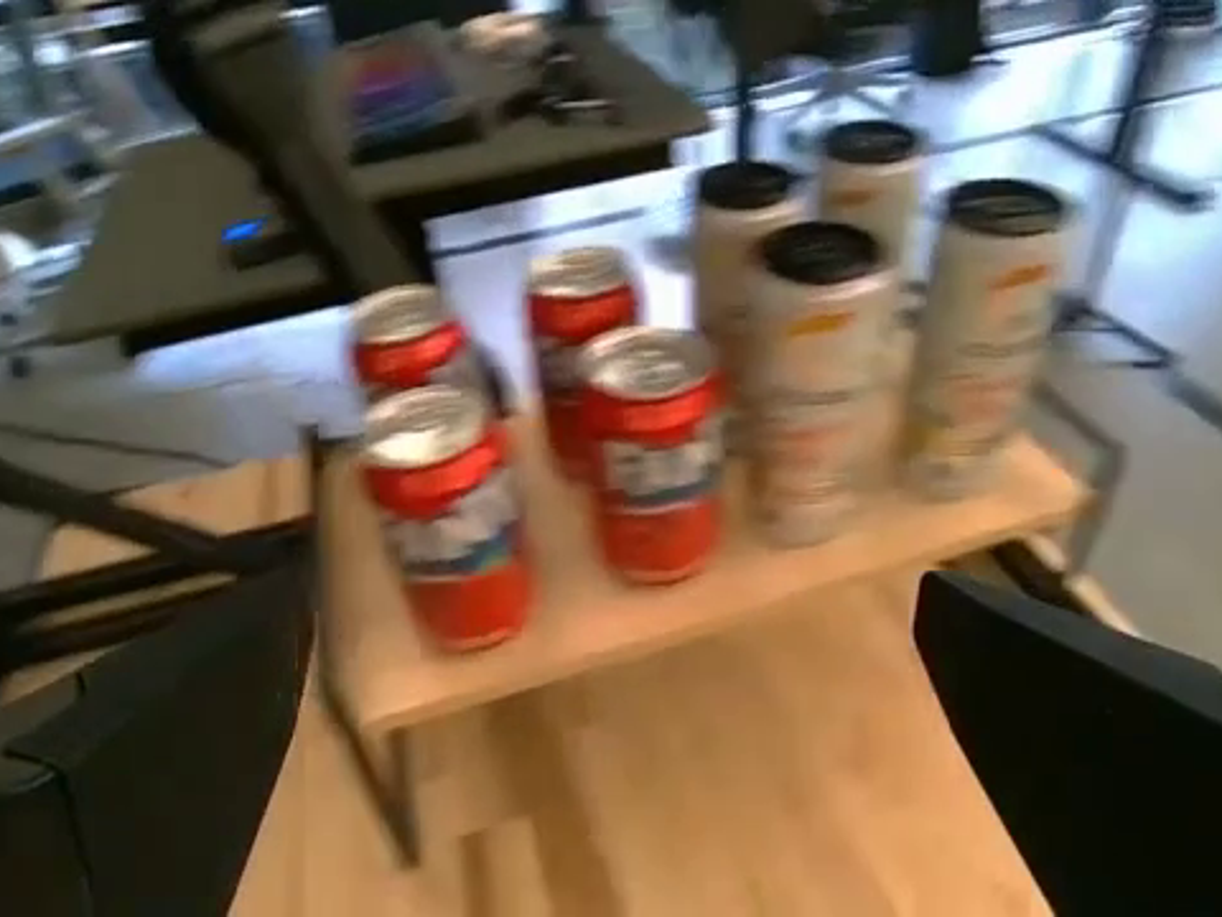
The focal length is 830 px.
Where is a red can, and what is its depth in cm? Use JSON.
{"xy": [408, 352], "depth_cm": 40.2}
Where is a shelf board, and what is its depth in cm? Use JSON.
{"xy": [602, 622], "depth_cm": 40.8}
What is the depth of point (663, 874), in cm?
45.5
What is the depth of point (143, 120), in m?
2.767
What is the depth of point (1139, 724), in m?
0.073
